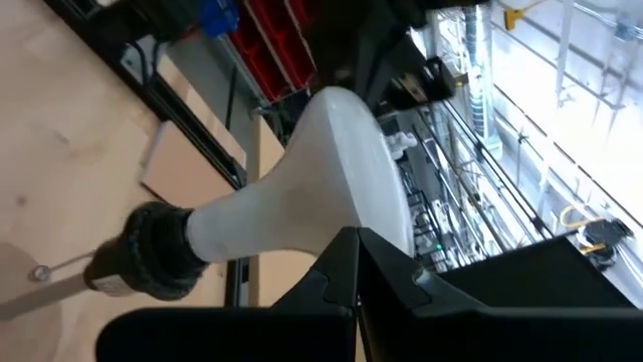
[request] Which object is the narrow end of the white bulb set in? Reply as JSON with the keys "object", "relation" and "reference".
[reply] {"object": "white bulb", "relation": "in", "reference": "black socket"}
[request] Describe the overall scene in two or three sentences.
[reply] A large white light bulb in a black socket is close to the camera, with dark gripper parts at the bottom edge. A light wooden surface fills the left side. Behind it are red bins and a bright, cluttered indoor space with pipes and cables overhead.
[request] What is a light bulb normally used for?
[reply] Giving light
[request] What is the Euclidean distance between point 566,50 and the bulb at pixel 322,181 in meters?
[reply] Approximately 4.108m.
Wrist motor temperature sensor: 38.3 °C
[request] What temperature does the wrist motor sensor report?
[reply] 38.3 °C
